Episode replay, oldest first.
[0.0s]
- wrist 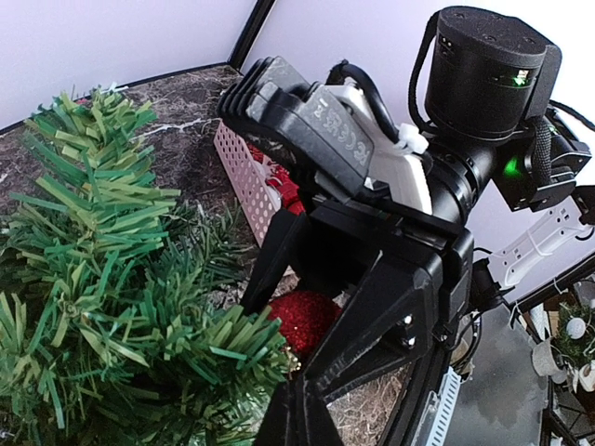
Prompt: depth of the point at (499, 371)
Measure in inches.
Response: 21.6 inches.

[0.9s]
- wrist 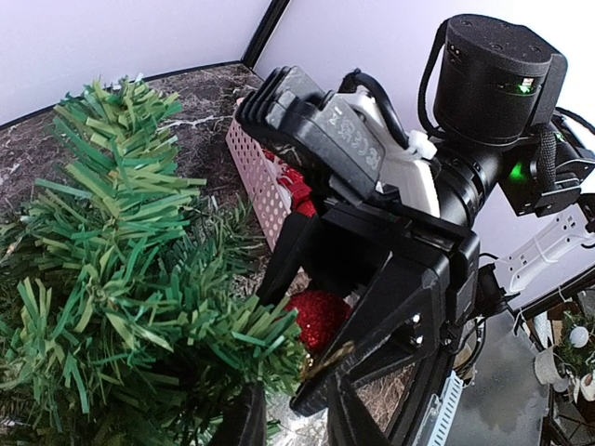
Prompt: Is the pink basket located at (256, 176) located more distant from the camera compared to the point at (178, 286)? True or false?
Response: True.

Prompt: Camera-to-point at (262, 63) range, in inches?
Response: 31.5 inches.

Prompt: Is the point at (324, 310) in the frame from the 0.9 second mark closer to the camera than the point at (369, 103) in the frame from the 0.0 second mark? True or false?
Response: False.

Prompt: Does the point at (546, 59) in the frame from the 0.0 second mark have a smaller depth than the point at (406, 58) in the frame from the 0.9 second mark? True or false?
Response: True.

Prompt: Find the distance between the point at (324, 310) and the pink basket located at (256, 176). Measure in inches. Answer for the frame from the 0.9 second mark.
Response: 13.5 inches.

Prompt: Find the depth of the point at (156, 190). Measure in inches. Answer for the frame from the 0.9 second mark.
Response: 3.8 inches.

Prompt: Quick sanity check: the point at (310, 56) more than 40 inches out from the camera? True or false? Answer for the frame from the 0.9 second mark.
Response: False.

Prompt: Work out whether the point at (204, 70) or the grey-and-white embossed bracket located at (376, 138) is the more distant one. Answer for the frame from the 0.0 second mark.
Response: The point at (204, 70).

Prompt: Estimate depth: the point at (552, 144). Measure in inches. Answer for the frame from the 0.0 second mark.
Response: 6.2 inches.

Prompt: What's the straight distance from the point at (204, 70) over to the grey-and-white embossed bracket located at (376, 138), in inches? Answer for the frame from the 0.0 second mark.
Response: 26.8 inches.

